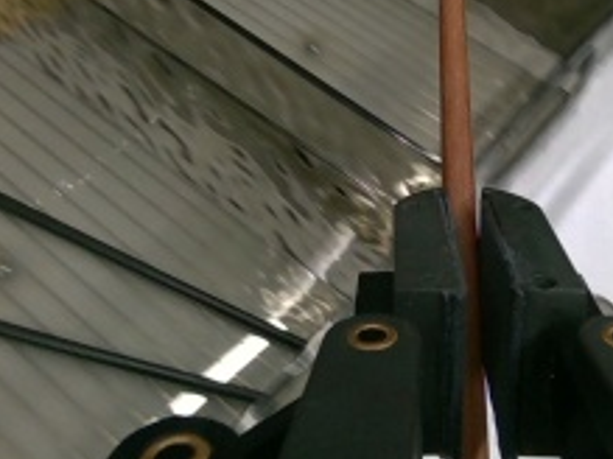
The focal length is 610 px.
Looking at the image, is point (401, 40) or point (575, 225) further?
point (401, 40)

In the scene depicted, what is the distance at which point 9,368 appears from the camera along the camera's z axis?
233 millimetres

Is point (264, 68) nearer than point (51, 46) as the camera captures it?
Yes

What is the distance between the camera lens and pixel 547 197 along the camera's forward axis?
10.86 inches

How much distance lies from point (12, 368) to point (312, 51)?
0.200 meters

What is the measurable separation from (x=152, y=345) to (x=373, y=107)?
6.01 inches

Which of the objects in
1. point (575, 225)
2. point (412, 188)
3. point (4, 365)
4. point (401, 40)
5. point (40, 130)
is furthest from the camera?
point (401, 40)

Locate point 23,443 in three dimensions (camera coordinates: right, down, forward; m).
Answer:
(-0.090, 0.070, 0.219)

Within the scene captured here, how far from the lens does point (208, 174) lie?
25.8cm

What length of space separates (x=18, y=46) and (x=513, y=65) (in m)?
0.251

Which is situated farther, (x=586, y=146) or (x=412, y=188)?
(x=586, y=146)

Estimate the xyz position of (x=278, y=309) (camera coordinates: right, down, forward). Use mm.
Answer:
(-10, 31, 243)

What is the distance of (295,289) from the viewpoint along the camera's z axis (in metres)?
0.248

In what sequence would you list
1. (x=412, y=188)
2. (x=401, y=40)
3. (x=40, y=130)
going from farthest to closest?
(x=401, y=40), (x=40, y=130), (x=412, y=188)

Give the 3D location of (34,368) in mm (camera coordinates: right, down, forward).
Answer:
(-93, 48, 233)

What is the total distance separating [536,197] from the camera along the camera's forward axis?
276mm

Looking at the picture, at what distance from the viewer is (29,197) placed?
0.271 meters

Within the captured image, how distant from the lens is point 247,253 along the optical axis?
0.257 meters

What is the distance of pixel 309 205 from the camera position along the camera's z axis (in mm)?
216

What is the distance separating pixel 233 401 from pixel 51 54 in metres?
0.175

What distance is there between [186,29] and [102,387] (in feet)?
0.446

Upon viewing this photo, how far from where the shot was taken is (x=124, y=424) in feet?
0.728

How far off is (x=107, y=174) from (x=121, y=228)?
2.9cm
